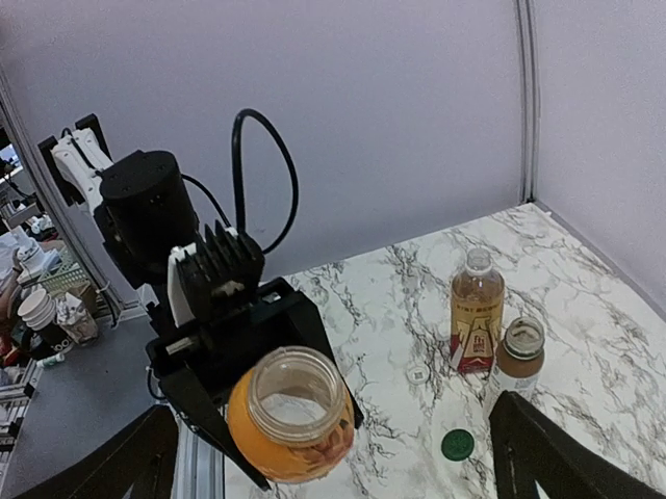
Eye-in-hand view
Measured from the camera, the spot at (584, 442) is 31.0 centimeters away.
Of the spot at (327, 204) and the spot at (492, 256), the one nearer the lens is the spot at (492, 256).
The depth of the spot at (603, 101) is 45.6 centimeters.
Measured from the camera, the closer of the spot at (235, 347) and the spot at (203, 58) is the spot at (235, 347).
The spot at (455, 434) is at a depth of 37.2 centimeters.
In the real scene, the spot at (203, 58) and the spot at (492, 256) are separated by 62.9 centimeters, point to point.
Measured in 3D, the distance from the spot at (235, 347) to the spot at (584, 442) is 42.4 centimeters.
